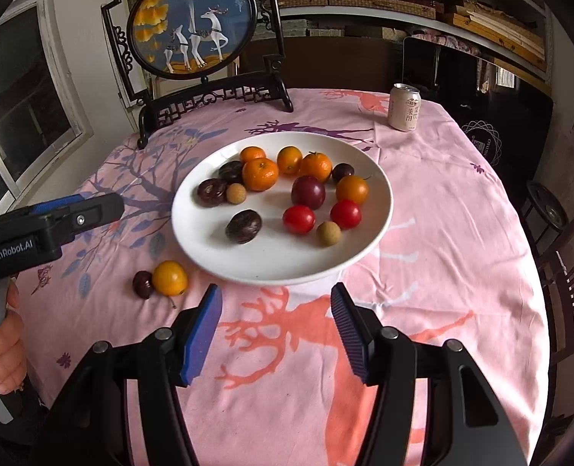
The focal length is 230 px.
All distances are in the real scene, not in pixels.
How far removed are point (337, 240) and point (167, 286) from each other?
0.169 m

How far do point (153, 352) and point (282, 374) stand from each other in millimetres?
132

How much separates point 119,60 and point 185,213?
490 mm

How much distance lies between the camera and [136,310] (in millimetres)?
205

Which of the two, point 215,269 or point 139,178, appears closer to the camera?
point 215,269

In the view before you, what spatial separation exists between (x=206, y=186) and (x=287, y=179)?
10.5cm

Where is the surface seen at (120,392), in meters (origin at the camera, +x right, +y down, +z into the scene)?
(-0.056, 0.055, 0.050)

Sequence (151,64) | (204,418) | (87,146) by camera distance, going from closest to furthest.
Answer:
(204,418) → (151,64) → (87,146)

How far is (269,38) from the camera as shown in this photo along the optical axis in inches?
35.70

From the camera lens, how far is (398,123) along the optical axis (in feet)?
1.276

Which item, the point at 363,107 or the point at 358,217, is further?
the point at 363,107

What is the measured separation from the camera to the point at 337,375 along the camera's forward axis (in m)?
0.159

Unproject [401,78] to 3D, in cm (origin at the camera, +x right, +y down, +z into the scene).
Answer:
(55.4, -73.1, 84.0)

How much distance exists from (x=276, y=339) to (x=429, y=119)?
0.553m

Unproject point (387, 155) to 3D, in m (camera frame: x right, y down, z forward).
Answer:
(0.155, -0.119, 0.325)

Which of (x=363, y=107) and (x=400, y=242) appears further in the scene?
(x=363, y=107)

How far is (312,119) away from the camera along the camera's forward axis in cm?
44.0

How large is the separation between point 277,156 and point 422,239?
23.1 centimetres

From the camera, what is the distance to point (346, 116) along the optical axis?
442 millimetres

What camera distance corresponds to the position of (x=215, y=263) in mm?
217

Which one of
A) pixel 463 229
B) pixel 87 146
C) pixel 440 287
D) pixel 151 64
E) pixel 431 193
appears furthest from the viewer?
pixel 87 146

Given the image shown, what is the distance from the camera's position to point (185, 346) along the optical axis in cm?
7.0

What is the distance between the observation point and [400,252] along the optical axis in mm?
224
